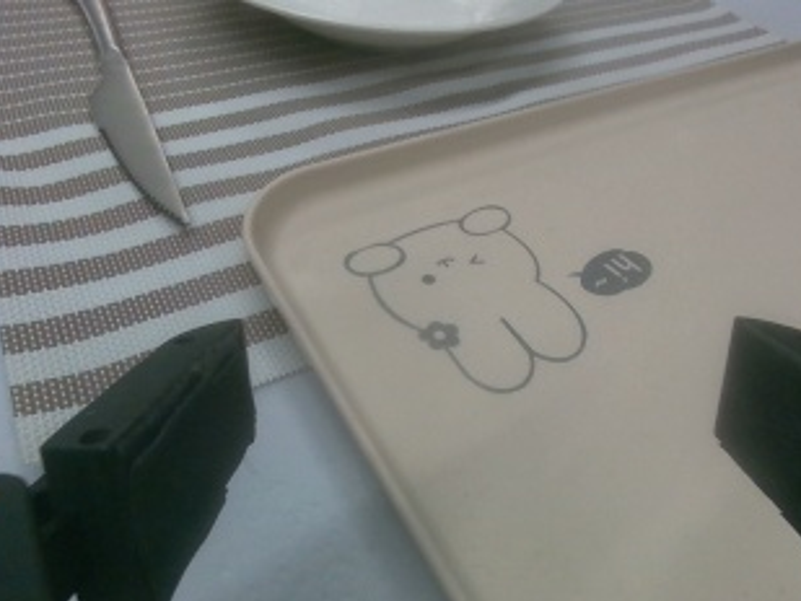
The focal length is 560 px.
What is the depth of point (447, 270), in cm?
19.3
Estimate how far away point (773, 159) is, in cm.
26.5
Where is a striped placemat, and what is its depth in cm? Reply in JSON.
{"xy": [270, 99], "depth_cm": 25.3}
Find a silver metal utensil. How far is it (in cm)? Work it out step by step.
Position in the image: (120, 110)
Endpoints: (100, 125), (146, 107)
Span in the image = sqrt((146 - 100)^2 + (125 - 107)^2) = 49 px
Physical span: about 2.0 cm
Depth = focal length * physical span / span in the image = 560 * 2.0 / 49 = 22.9 cm
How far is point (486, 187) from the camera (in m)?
0.224
